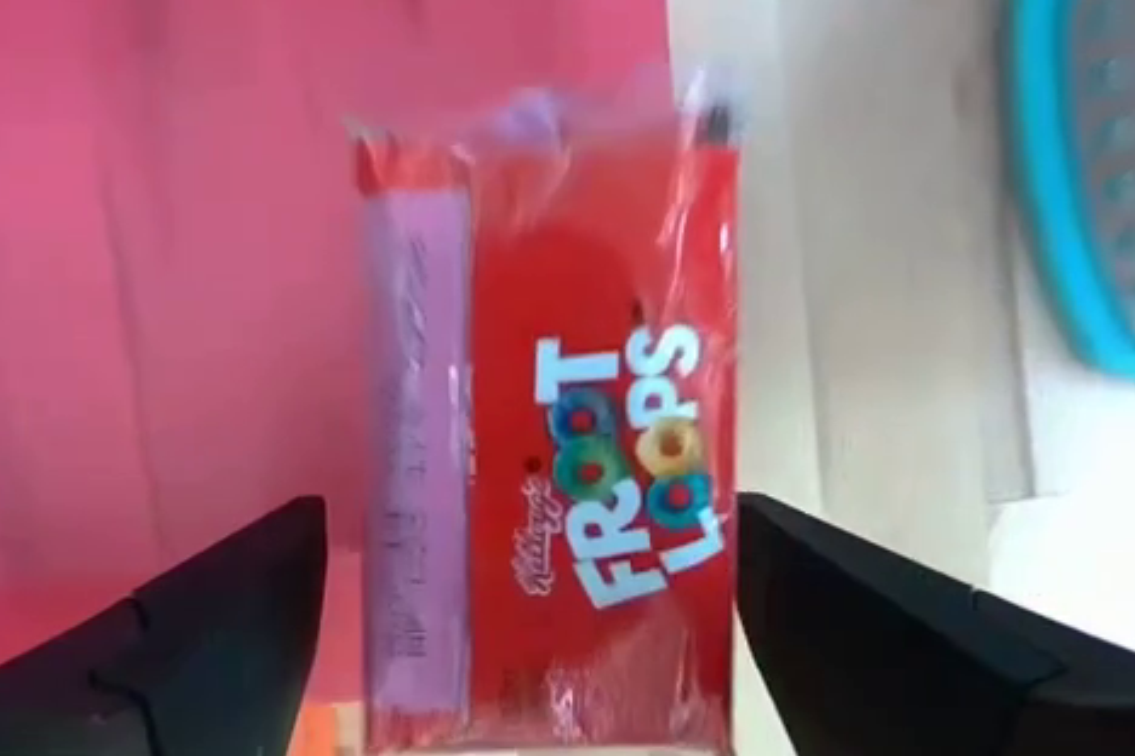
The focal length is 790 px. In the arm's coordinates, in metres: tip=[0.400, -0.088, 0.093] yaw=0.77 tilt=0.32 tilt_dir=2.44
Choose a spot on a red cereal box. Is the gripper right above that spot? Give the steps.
Red cereal box: at (551, 551)
Where the gripper would land: (547, 537)
Error right in the image ≈ -0.001 m
Error up in the image ≈ 0.004 m
Image right, in the arm's axes = (cos(yaw), sin(yaw)) = (cos(0.77), sin(0.77)) = (0.718, 0.696)
Image up, in the arm's axes = (-sin(yaw), cos(yaw)) = (-0.696, 0.718)
Move = error right × image right + error up × image up = -0.001 × (0.718, 0.696) + 0.004 × (-0.696, 0.718) = (-0.004, 0.002) m
Target = tip + move = (0.400, -0.088) + (-0.004, 0.002) = (0.396, -0.086) m
Distance to move = √((-0.004)² + 0.002²) = 0.004 m
Lined up (within 0.02 m)? 0.004 < 0.02, so yes
